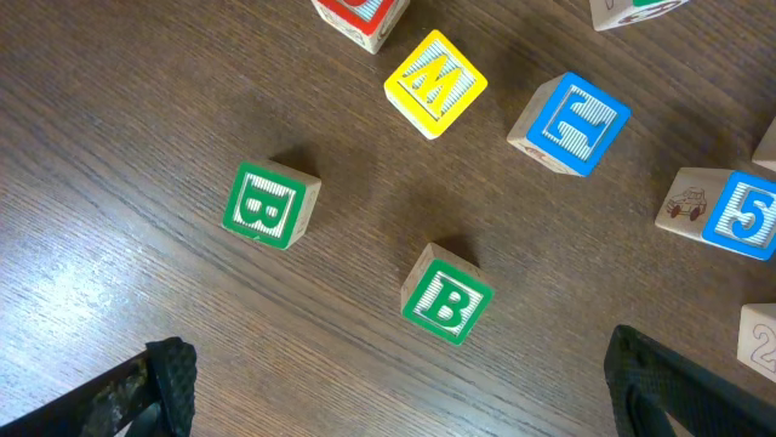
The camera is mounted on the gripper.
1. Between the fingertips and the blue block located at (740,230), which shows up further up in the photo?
the blue block located at (740,230)
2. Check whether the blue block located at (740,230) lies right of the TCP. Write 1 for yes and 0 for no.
1
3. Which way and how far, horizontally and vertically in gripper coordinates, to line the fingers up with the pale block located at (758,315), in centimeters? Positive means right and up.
(17.6, -5.0)
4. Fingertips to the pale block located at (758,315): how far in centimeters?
19.8
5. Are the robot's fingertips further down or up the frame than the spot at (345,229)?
down
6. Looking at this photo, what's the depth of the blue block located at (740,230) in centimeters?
15.6
